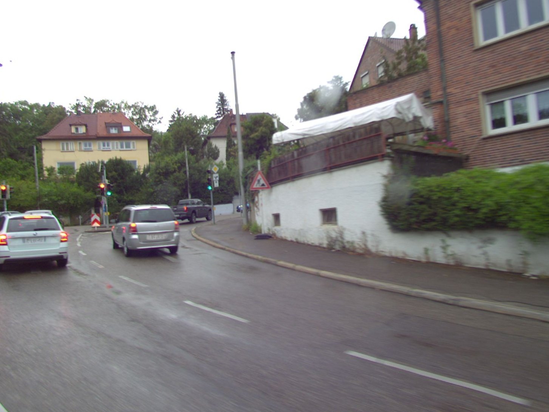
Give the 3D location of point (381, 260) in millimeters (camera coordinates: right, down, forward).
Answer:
(2748, 1378, 10109)

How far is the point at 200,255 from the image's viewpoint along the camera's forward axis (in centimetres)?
1319

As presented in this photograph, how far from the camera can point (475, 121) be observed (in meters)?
13.0

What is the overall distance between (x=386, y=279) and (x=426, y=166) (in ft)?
14.0

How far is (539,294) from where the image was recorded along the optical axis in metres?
7.15

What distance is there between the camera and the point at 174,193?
47.0m

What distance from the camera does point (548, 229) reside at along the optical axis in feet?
23.5

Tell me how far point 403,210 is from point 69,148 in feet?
179

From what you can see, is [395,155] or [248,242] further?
[248,242]

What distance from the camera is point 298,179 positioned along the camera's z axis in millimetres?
12583

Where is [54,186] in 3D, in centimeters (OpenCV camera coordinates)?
(-2563, -221, 4168)

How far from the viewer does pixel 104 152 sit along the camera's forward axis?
176 feet

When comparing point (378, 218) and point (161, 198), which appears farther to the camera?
point (161, 198)

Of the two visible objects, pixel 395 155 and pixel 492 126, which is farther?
pixel 492 126

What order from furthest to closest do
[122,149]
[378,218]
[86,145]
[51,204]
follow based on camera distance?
1. [122,149]
2. [86,145]
3. [51,204]
4. [378,218]

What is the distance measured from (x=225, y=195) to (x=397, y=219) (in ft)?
136

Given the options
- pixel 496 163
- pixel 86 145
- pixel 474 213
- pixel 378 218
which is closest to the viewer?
pixel 474 213

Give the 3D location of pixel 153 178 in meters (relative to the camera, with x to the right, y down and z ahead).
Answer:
(-15.71, -3.52, 47.74)

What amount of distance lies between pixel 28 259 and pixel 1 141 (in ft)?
183

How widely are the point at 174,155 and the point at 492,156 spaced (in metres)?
50.0

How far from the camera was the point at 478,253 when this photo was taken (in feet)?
27.5

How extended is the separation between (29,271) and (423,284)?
9.20m

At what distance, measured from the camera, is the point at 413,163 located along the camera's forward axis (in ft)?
33.3
